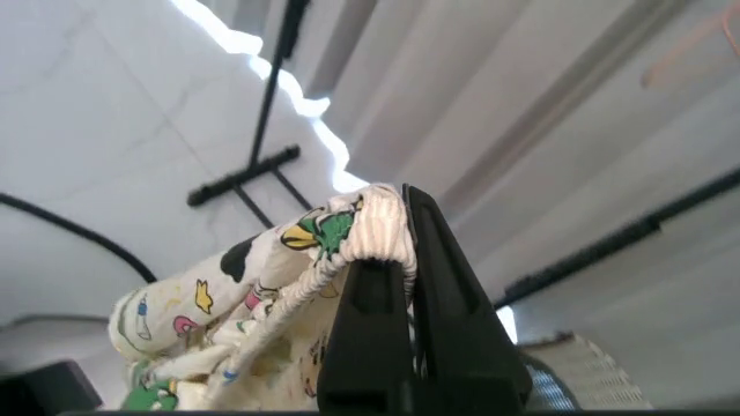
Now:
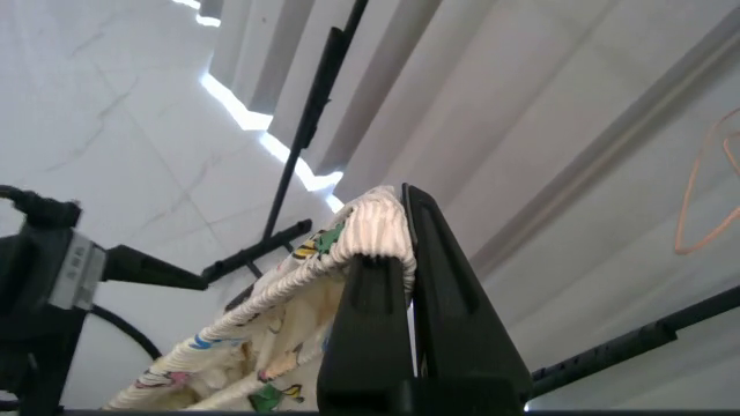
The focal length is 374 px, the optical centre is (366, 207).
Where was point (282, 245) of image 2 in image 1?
[270, 171]
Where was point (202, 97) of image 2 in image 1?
[177, 18]
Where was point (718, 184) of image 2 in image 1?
[721, 83]
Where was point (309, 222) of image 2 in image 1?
[297, 148]
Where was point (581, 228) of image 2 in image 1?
[574, 140]
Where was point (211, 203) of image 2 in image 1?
[194, 129]
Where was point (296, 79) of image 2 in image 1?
out of view
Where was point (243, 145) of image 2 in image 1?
[229, 69]
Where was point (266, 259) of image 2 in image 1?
[255, 185]
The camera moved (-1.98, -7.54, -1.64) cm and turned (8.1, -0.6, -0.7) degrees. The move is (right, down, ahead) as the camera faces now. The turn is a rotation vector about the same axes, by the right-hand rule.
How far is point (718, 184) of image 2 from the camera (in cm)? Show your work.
In image 1: (721, 83)
Lens distortion: too large to triangulate
Estimated depth ≈ 67.5 cm
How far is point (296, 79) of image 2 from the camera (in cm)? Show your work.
In image 1: out of view, so can't triangulate
Estimated depth ≈ 128.6 cm
